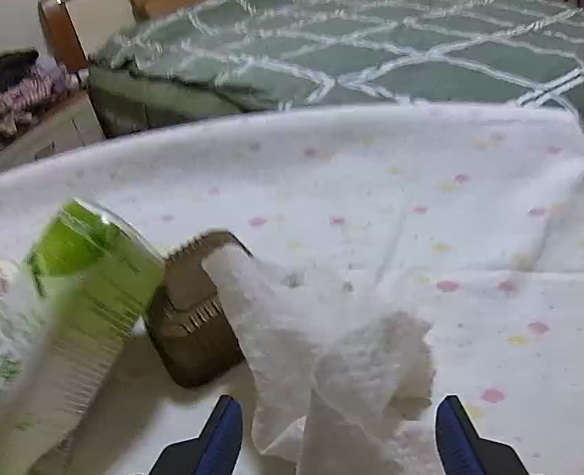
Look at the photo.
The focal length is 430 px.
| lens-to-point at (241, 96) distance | 99 cm |
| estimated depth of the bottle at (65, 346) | 15 cm |
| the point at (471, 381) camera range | 16 cm |
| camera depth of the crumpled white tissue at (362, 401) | 12 cm |
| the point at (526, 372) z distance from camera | 16 cm |
